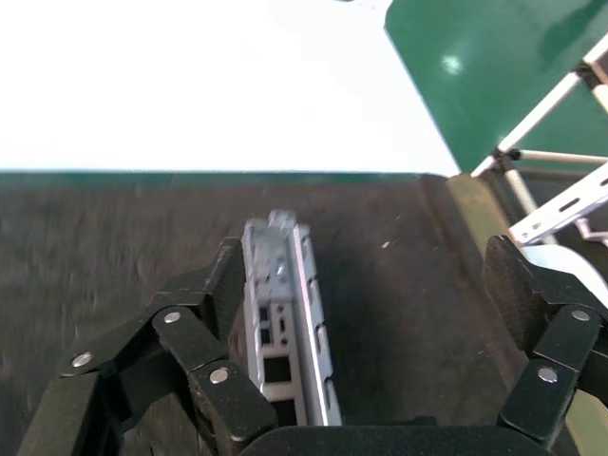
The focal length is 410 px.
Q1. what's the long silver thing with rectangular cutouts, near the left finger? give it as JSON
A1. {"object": "slotted metal rail or bracket"}

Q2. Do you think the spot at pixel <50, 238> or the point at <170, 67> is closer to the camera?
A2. the spot at pixel <50, 238>

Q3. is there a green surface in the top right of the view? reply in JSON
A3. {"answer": "yes"}

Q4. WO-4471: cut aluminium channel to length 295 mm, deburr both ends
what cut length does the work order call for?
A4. The work order calls for a cut length of 295 mm.

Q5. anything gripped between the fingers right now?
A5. Nothing clearly gripped; jaws are open

